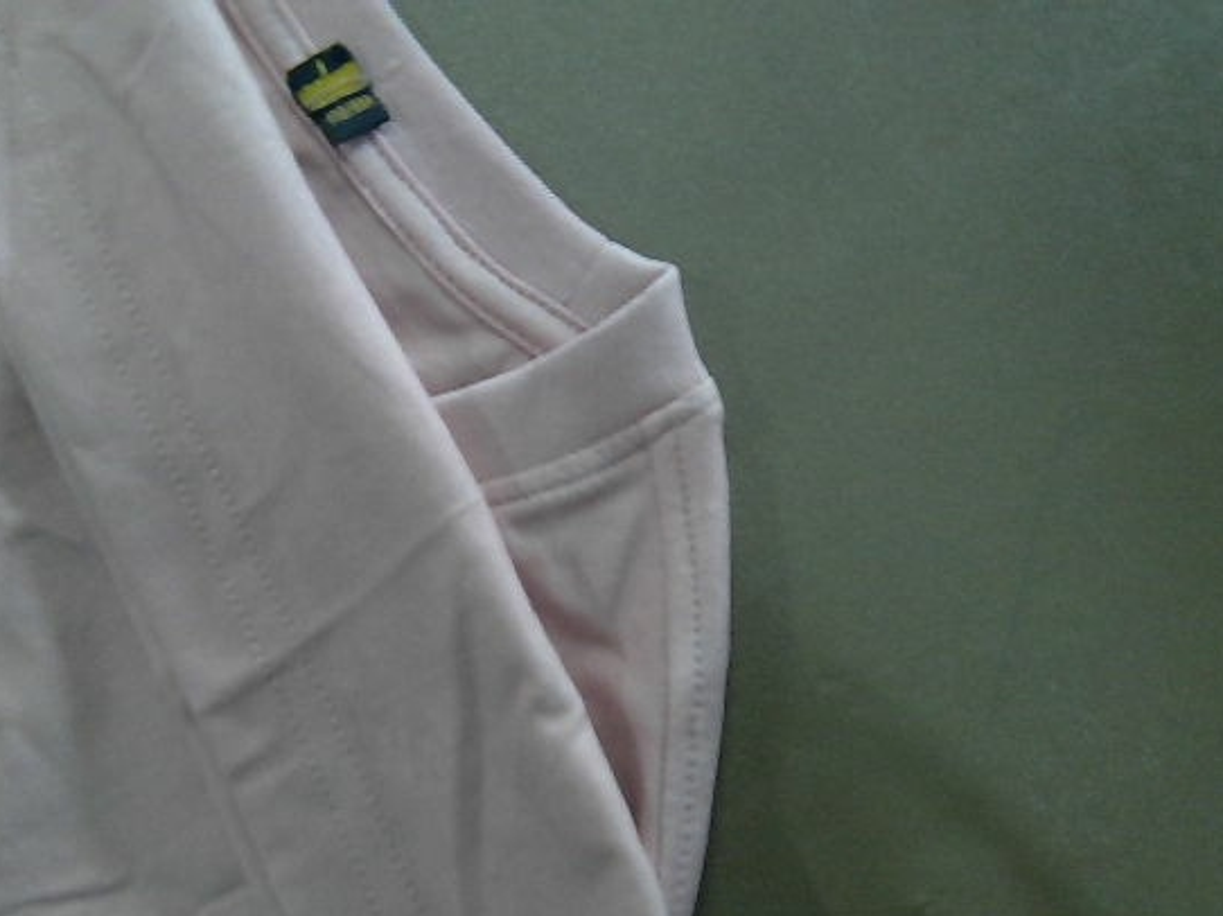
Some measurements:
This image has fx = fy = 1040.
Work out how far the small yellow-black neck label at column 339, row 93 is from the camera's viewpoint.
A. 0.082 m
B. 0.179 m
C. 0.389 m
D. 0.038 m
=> B
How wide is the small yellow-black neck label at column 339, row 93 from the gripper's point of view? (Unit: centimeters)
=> 1.2 cm
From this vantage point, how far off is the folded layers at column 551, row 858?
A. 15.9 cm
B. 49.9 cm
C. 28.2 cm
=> A
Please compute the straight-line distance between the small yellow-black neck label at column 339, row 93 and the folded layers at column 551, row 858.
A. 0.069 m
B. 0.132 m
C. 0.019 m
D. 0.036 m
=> B
